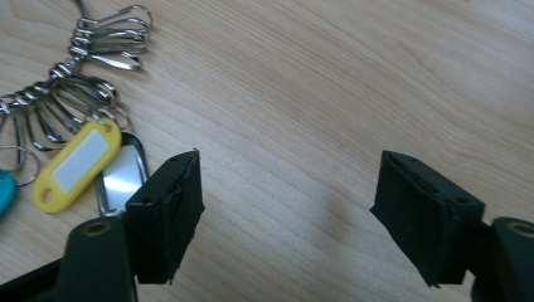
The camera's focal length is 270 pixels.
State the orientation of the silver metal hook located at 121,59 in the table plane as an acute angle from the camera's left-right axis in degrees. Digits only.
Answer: 9
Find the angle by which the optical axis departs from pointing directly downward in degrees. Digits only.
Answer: 19
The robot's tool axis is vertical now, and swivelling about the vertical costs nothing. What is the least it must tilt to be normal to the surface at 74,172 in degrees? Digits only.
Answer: 4
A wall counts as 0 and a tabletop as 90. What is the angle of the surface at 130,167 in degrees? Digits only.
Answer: 86
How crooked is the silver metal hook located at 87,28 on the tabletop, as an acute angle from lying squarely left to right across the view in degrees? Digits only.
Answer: 4
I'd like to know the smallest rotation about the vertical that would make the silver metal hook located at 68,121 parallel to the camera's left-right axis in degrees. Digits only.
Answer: 41
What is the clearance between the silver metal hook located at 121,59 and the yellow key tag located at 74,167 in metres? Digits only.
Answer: 0.03
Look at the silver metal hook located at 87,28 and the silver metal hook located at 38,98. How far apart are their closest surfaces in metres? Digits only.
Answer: 0.04
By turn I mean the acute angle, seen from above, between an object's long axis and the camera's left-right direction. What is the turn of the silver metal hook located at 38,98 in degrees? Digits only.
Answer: 59
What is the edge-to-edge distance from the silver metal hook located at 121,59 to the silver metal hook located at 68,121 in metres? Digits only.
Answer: 0.02
